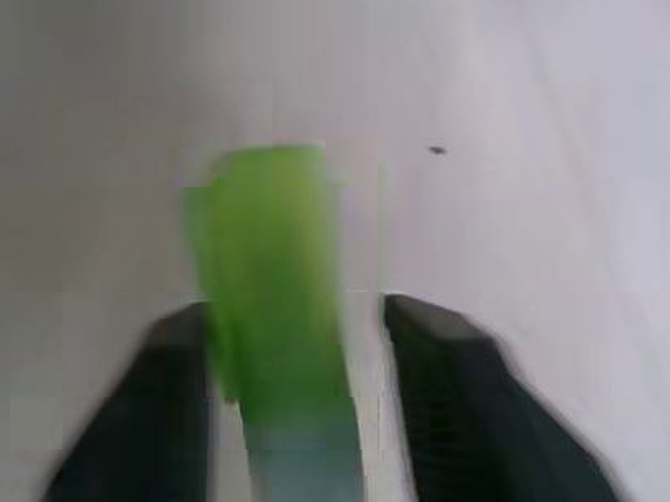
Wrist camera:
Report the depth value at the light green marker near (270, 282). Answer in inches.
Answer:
3.6 in
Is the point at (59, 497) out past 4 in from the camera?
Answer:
no
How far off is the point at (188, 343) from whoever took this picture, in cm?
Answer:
7.9 cm
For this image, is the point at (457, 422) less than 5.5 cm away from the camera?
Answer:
no
